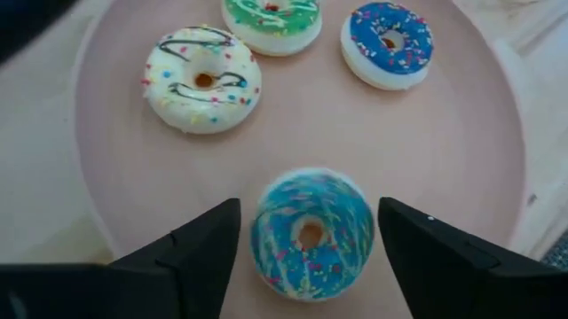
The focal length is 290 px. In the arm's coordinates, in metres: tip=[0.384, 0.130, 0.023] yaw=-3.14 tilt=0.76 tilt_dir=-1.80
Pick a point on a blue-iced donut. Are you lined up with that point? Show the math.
Blue-iced donut: at (310, 235)
Spot straight below the gripper: (312, 212)
Gap right in the image ≈ -0.002 m
Gap up in the image ≈ -0.009 m
Image right, in the arm's axes = (cos(yaw), sin(yaw)) = (cos(-3.14), sin(-3.14)) = (-1.000, -0.002)
Image up, in the arm's axes = (-sin(yaw), cos(yaw)) = (0.002, -1.000)
Move = gap right × image right + gap up × image up = -0.002 × (-1.000, -0.002) + (-0.009) × (0.002, -1.000) = (0.002, 0.009) m
Target = tip + move = (0.384, 0.130) + (0.002, 0.009) = (0.386, 0.139) m
Distance to move = √(0.002² + 0.009²) = 0.009 m
Lined up (within 0.02 m)? 0.009 < 0.02, so yes
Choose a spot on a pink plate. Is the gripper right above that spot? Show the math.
Pink plate: at (461, 177)
Spot straight below the gripper: (312, 212)
Gap right in the image ≈ 0.077 m
Gap up in the image ≈ 0.022 m
Image right, in the arm's axes = (cos(yaw), sin(yaw)) = (cos(-3.14), sin(-3.14)) = (-1.000, -0.002)
Image up, in the arm's axes = (-sin(yaw), cos(yaw)) = (0.002, -1.000)
Move = gap right × image right + gap up × image up = 0.077 × (-1.000, -0.002) + 0.022 × (0.002, -1.000) = (-0.077, -0.022) m
Target = tip + move = (0.384, 0.130) + (-0.077, -0.022) = (0.307, 0.108) m
Distance to move = √((-0.077)² + (-0.022)²) = 0.080 m
Lined up (within 0.02 m)? 0.080 ≥ 0.02, so no
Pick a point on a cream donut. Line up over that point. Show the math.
Cream donut: at (203, 79)
Spot straight below the gripper: (312, 212)
Gap right in the image ≈ -0.046 m
Gap up in the image ≈ 0.053 m
Image right, in the arm's axes = (cos(yaw), sin(yaw)) = (cos(-3.14), sin(-3.14)) = (-1.000, -0.002)
Image up, in the arm's axes = (-sin(yaw), cos(yaw)) = (0.002, -1.000)
Move = gap right × image right + gap up × image up = -0.046 × (-1.000, -0.002) + 0.053 × (0.002, -1.000) = (0.046, -0.053) m
Target = tip + move = (0.384, 0.130) + (0.046, -0.053) = (0.430, 0.077) m
Distance to move = √(0.046² + (-0.053)²) = 0.070 m
Lined up to begin with (within 0.02 m)? 0.070 ≥ 0.02, so no
